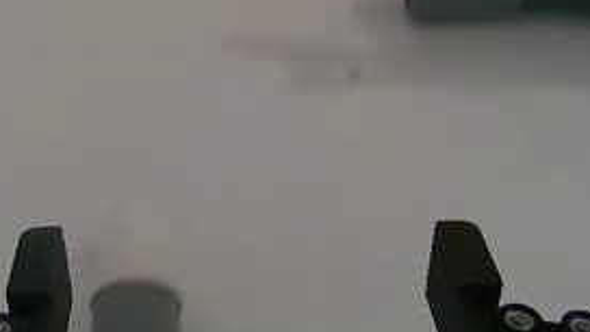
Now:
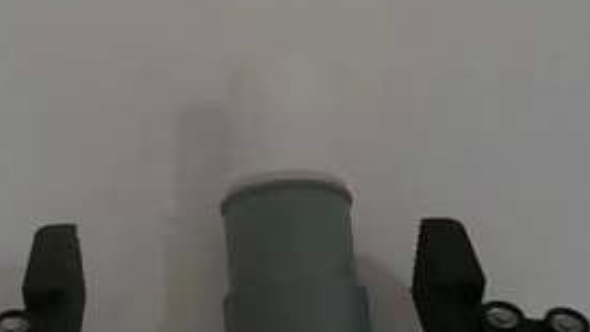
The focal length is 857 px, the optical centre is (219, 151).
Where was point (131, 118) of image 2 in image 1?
hidden
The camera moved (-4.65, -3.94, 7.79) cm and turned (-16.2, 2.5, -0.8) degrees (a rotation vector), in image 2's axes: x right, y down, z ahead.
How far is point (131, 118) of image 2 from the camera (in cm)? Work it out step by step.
In image 1: hidden, so can't triangulate
Depth by eye ≈ 18.5 cm
